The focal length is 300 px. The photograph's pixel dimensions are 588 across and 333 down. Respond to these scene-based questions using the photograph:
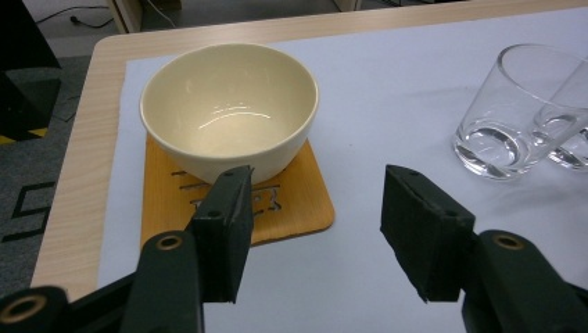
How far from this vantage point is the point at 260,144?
9.85 inches

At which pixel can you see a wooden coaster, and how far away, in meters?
(294,208), 0.228 meters

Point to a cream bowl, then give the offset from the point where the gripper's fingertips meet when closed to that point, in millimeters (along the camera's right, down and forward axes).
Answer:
[229, 104], offset (-65, -62, 150)

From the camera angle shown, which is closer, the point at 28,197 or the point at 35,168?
the point at 28,197

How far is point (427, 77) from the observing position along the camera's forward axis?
337 millimetres

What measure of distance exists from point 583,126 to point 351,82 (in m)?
0.194

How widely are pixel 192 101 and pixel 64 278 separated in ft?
0.524

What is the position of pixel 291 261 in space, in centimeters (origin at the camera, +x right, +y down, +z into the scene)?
(-0.1, 6.5, 20.8)

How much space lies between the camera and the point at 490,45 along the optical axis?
0.382 m

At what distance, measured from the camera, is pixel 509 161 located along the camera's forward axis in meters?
0.232

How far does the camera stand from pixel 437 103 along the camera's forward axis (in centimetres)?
31.0

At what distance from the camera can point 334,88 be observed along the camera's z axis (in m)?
0.321

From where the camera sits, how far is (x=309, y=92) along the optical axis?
0.724 ft

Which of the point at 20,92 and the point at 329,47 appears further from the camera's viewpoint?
the point at 20,92

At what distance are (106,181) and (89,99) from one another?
126 millimetres

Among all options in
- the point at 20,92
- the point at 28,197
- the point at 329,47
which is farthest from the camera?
the point at 20,92

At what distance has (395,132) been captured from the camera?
284 mm

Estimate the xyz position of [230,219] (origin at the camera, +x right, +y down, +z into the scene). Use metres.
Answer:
(-0.015, 0.013, 0.074)

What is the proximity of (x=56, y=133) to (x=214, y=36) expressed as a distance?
107.9 cm
